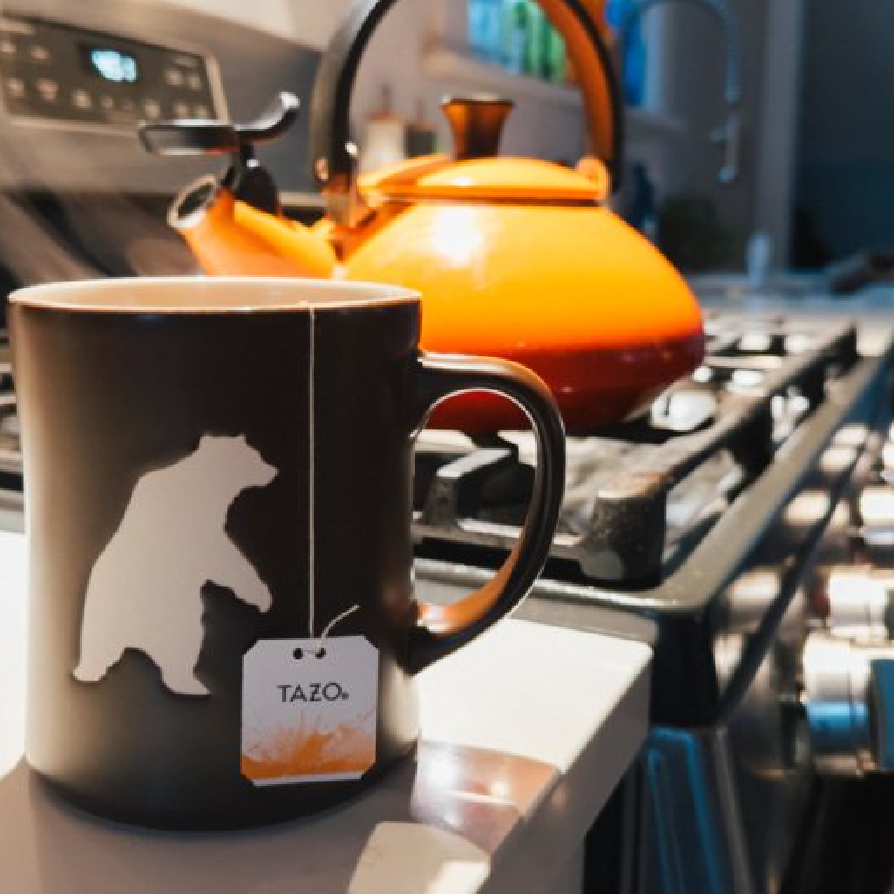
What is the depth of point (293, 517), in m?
0.279
